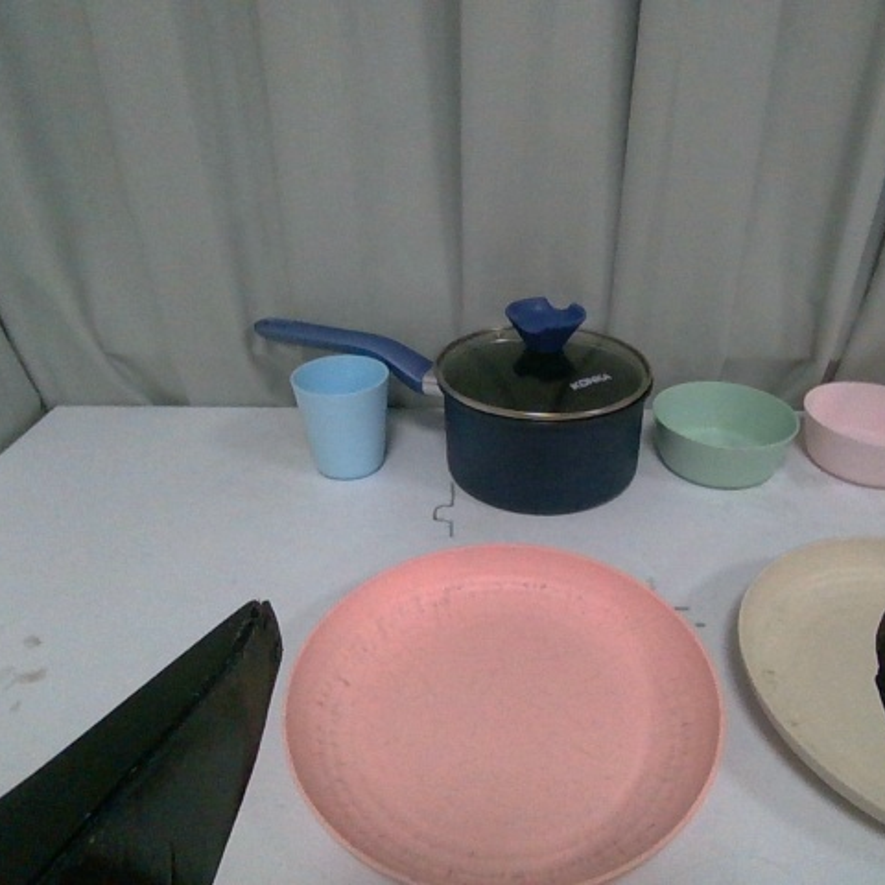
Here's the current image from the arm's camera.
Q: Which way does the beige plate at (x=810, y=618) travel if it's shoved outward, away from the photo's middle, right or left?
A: right
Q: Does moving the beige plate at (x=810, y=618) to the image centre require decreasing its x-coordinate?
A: yes
